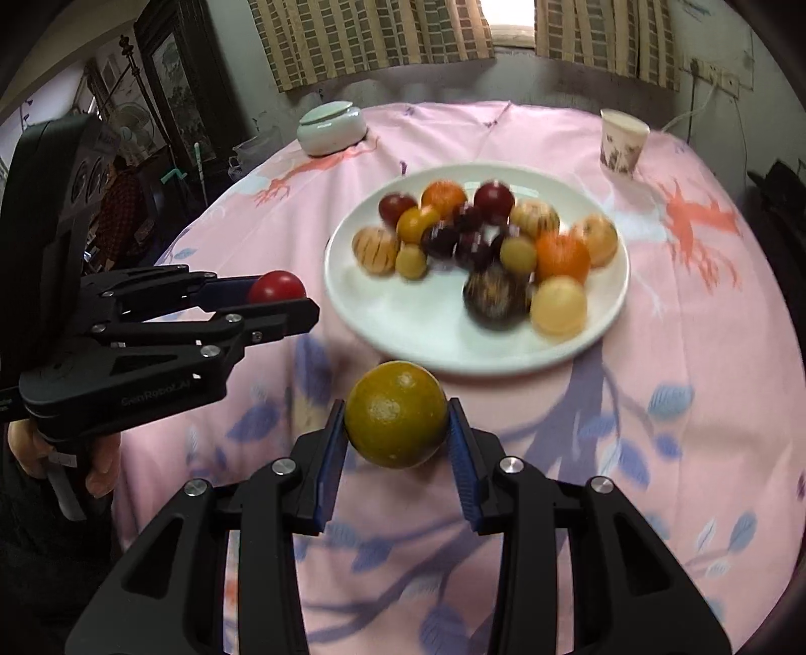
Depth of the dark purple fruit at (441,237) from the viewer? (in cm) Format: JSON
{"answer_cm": 23}
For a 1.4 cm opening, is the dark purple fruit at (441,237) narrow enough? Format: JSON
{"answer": false}
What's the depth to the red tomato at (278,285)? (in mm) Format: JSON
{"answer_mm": 148}
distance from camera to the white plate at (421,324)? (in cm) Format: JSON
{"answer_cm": 23}
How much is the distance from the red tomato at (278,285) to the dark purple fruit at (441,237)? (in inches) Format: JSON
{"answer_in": 5}
